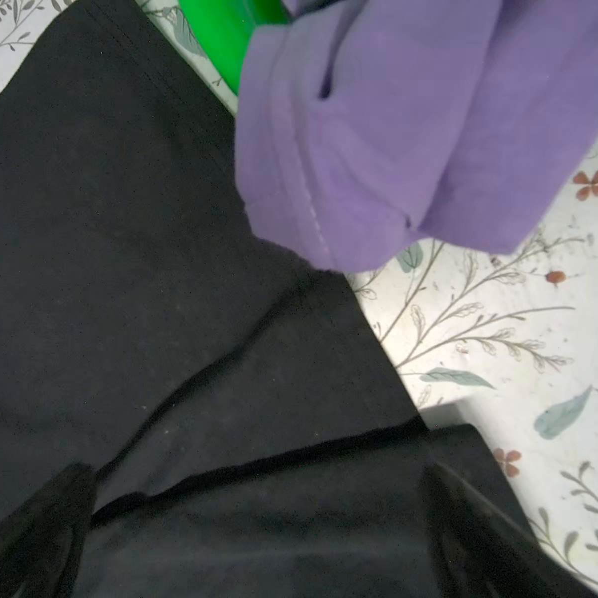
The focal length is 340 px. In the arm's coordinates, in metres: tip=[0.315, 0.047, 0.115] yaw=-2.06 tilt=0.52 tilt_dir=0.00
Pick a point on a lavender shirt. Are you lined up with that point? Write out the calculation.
Lavender shirt: at (442, 113)
Going straight down, the gripper lands at: (301, 381)
Offset right in the picture ≈ 0.045 m
Offset up in the picture ≈ 0.085 m
Picture right, in the arm's axes = (cos(yaw), sin(yaw)) = (cos(-2.06), sin(-2.06)) = (-0.470, -0.883)
Picture up, in the arm's axes = (-sin(yaw), cos(yaw)) = (0.883, -0.470)
Move = offset right × picture right + offset up × picture up = 0.045 × (-0.470, -0.883) + 0.085 × (0.883, -0.470) = (0.054, -0.080) m
Target = tip + move = (0.315, 0.047) + (0.054, -0.080) = (0.369, -0.033) m
Length of the move = √(0.054² + (-0.080)²) = 0.097 m
Lined up (within 0.02 m)? 0.097 ≥ 0.02, so no
